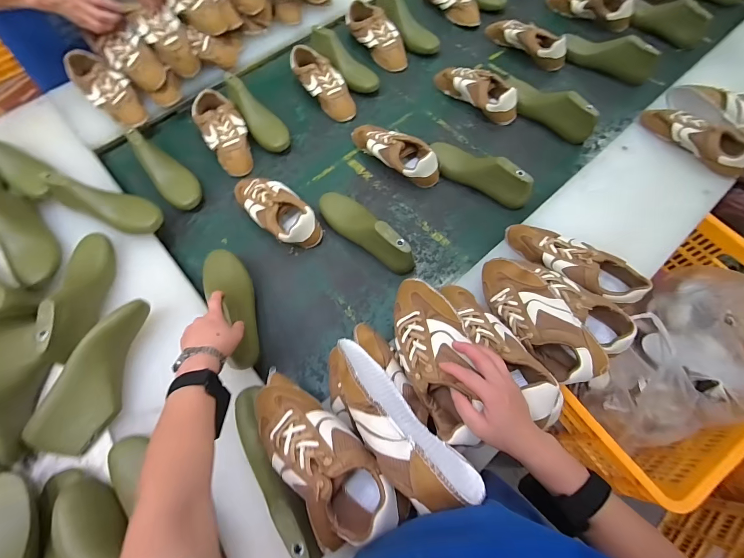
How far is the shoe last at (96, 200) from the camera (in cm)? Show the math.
Edge pixels: (48, 190), (162, 223)
Actual size ~ 24.0 cm
Size in pixels = sqrt((162 - 48)**2 + (223 - 190)**2) = 119 px
Focal length ~ 340 px
Depth = focal length * actual size / size in pixels = 340 * 24.0 / 119 = 68.6 cm
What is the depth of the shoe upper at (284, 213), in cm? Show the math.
Edge pixels: (243, 179), (315, 246)
Actual size ~ 21.6 cm
Size in pixels = sqrt((315 - 243)**2 + (246 - 179)**2) = 98 px
Depth = focal length * actual size / size in pixels = 340 * 21.6 / 98 = 74.9 cm
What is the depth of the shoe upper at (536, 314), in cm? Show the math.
Edge pixels: (486, 262), (593, 378)
Actual size ~ 26.8 cm
Size in pixels = sqrt((593 - 486)**2 + (378 - 262)**2) = 158 px
Depth = focal length * actual size / size in pixels = 340 * 26.8 / 158 = 57.7 cm
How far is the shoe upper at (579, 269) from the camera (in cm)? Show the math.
Edge pixels: (508, 227), (645, 296)
Actual size ~ 28.3 cm
Size in pixels = sqrt((645 - 508)**2 + (296 - 227)**2) = 153 px
Depth = focal length * actual size / size in pixels = 340 * 28.3 / 153 = 62.9 cm
